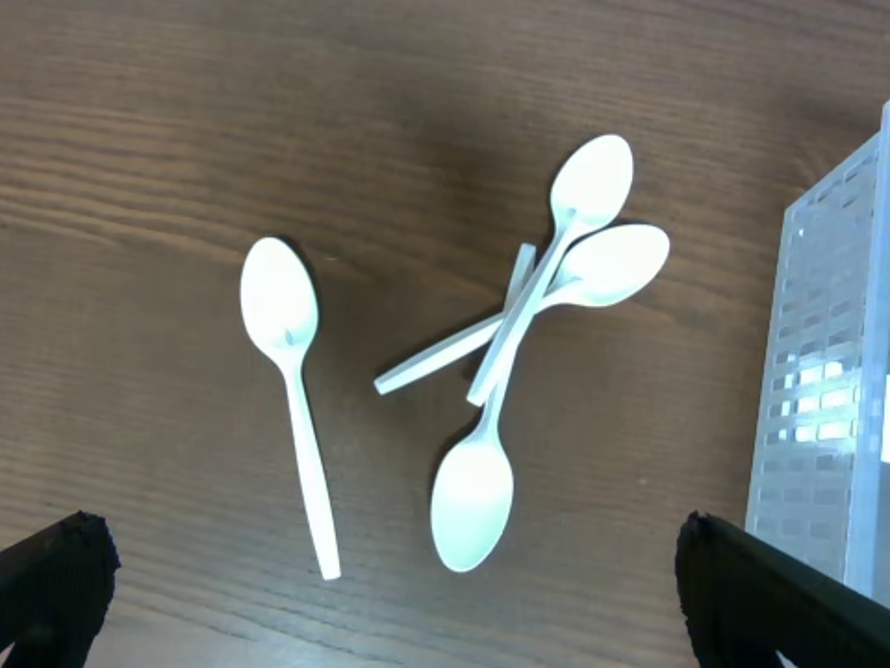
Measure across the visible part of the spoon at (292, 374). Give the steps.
Real span: about 17.0 cm
Opposite edges: (265, 238), (333, 578)
Apparent span = sqrt((333 - 265)^2 + (578 - 238)^2) = 347 px
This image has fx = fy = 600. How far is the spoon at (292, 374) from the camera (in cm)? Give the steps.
Distance = focal length * real span / apparent span = 600 * 17.0 / 347 = 29.4 cm
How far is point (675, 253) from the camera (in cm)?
32.1
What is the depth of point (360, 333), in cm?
31.0
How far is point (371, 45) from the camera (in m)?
0.350
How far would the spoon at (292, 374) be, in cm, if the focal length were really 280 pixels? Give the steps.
Distance = focal length * real span / apparent span = 280 * 17.0 / 347 = 13.7 cm
